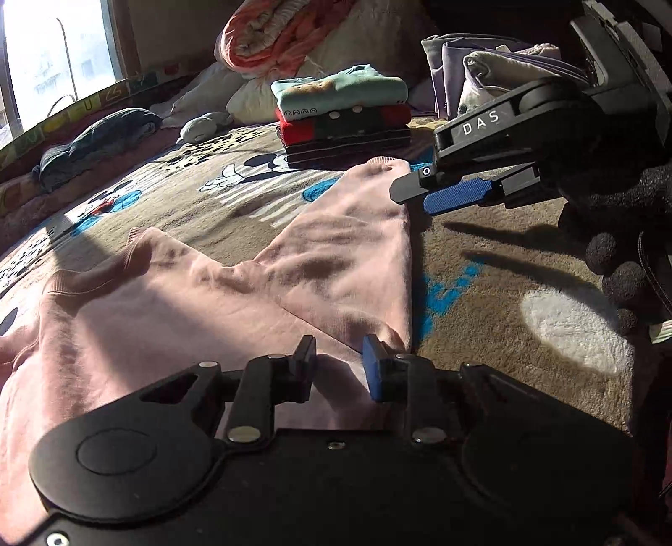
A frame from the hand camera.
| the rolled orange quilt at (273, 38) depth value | 70.0 cm |
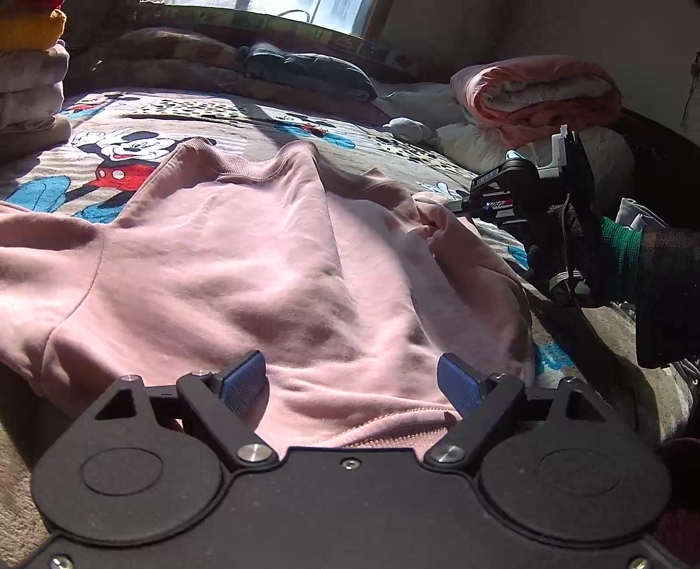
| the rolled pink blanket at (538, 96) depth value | 78.4 cm |
